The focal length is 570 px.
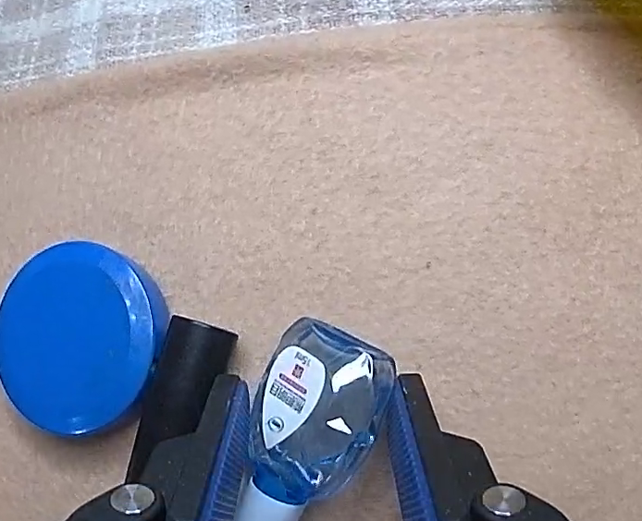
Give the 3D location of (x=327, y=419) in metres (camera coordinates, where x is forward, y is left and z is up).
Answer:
(0.113, -0.001, -0.032)

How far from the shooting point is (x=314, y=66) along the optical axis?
152 millimetres

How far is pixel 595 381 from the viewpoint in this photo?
122 mm

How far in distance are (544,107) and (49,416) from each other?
150 mm

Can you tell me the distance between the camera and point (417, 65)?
0.148m

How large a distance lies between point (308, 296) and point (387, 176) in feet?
0.117

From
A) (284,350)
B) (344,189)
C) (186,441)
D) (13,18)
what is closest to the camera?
(186,441)

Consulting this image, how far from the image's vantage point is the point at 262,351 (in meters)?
0.136

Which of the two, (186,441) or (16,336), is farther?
(16,336)

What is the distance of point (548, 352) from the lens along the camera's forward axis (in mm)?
126

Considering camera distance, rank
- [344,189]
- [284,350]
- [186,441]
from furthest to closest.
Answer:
[344,189] → [284,350] → [186,441]

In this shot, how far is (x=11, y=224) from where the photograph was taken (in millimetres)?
156

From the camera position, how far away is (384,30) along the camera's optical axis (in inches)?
5.99

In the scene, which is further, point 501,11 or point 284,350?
point 501,11

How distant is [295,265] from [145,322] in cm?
3.9

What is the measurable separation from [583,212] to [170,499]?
0.371ft

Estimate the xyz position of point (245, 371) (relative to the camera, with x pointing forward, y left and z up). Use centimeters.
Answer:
(13.5, 1.8, -2.7)

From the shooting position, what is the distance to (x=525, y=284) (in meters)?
0.130

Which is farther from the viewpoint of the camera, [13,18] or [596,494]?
[13,18]

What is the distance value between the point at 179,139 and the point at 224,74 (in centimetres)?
2.3

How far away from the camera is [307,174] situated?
14.5cm

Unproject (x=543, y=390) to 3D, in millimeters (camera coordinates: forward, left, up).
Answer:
(124, -52, -31)

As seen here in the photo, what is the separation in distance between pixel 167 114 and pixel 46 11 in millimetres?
78
